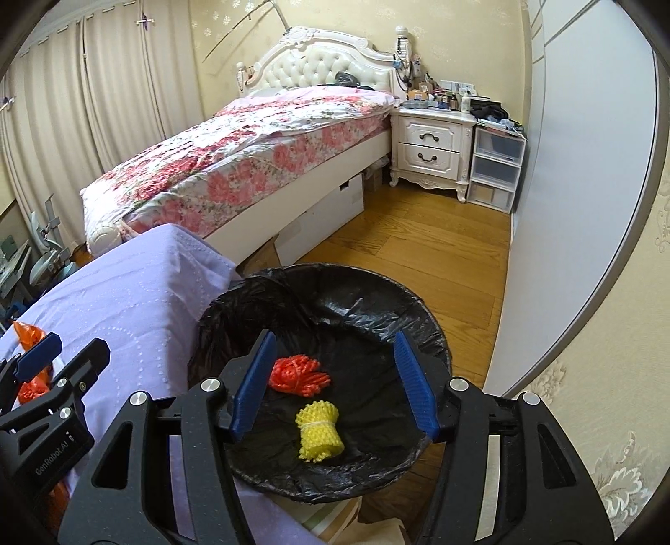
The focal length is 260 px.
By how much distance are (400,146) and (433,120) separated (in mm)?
290

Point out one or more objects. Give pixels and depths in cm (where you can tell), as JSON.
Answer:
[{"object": "red foam net", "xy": [297, 375]}, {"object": "bed", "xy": [251, 151], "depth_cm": 75.5}, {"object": "bin", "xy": [427, 331], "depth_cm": 25.2}, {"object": "nightstand", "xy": [431, 147], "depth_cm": 138.3}, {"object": "yellow foam net", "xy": [318, 432]}]

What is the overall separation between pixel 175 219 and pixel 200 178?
0.134 metres

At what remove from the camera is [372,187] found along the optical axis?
5.316 feet

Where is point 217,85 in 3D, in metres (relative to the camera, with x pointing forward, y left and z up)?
(2.386, 1.506, 2.341)

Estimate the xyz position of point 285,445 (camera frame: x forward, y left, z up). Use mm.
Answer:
(247, 59, -203)

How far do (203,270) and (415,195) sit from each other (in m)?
1.524

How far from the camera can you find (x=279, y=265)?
112.0 cm

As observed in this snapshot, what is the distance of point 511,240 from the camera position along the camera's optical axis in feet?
3.878

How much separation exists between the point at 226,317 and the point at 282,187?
0.740m

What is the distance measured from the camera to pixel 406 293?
0.940ft

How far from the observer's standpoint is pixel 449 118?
3.935 ft

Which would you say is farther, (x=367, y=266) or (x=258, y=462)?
(x=367, y=266)

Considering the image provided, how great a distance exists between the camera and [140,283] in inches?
9.32

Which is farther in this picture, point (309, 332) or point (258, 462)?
point (309, 332)

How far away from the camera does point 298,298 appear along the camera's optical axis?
346 mm

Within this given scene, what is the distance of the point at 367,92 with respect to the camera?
1319mm

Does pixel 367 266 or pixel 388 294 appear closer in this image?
pixel 388 294
